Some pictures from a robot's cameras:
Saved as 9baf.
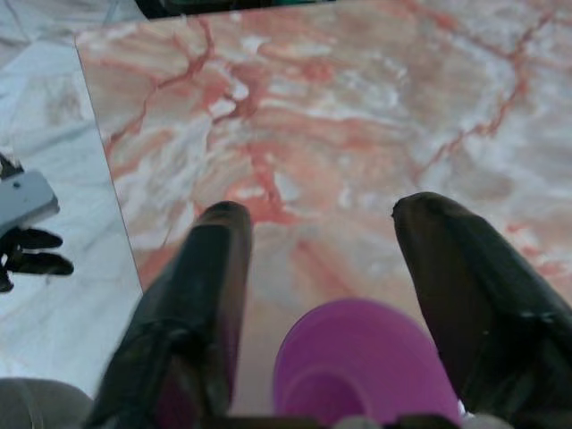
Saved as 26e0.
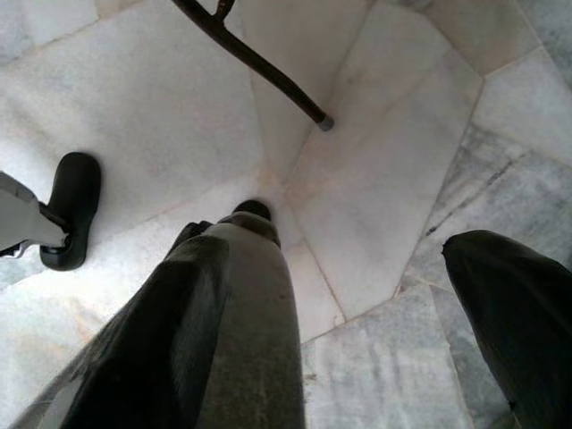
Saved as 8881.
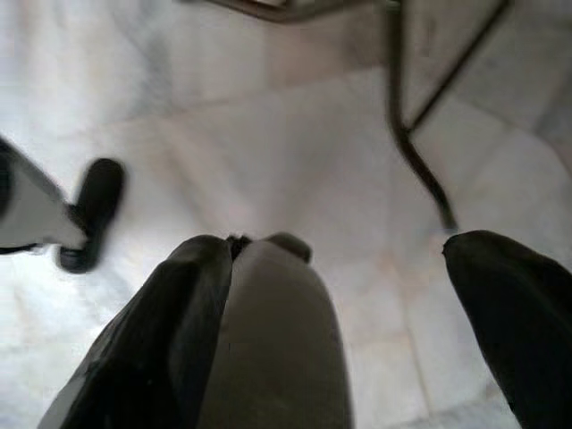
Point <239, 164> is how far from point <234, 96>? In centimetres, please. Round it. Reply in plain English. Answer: Roughly 11 centimeters in a straight line.
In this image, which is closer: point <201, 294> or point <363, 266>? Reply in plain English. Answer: It looks like point <201, 294> is nearer.
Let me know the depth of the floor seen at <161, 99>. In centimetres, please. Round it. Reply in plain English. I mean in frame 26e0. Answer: 59 centimeters, roughly.
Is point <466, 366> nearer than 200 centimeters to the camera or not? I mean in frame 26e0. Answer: yes
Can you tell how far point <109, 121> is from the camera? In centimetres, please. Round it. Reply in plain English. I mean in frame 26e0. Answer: Depth: 59 centimeters.
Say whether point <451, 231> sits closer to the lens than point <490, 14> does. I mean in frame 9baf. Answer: yes
